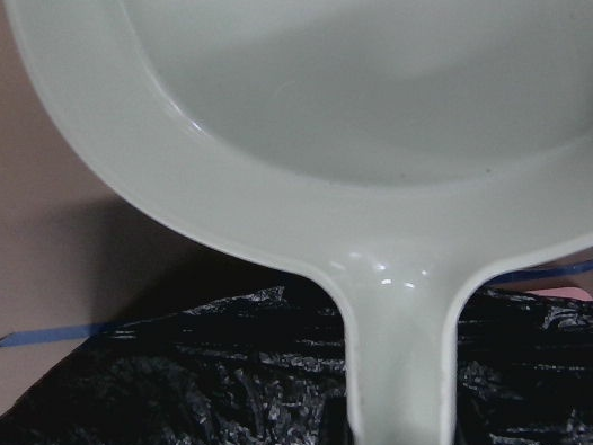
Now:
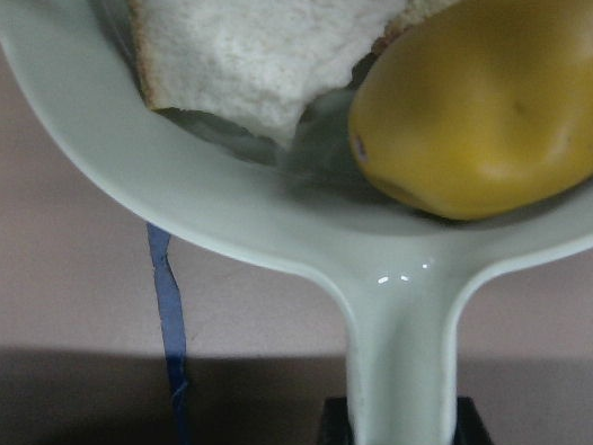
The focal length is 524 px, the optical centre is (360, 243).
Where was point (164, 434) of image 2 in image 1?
hidden
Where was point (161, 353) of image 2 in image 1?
hidden
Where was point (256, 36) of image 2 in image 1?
out of view
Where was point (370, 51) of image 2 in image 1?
out of view
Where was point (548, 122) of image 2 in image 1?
out of view
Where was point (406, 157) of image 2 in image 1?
out of view
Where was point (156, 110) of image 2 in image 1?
out of view
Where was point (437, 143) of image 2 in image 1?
out of view
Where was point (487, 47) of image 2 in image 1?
out of view
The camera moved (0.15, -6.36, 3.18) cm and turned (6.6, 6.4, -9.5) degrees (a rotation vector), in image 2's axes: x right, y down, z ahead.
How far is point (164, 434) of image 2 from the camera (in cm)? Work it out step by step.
Match in image 1: hidden, so can't triangulate
Estimated depth ≈ 25.2 cm
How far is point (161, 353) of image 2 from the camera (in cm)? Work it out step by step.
Match in image 1: hidden, so can't triangulate
Estimated depth ≈ 23.6 cm
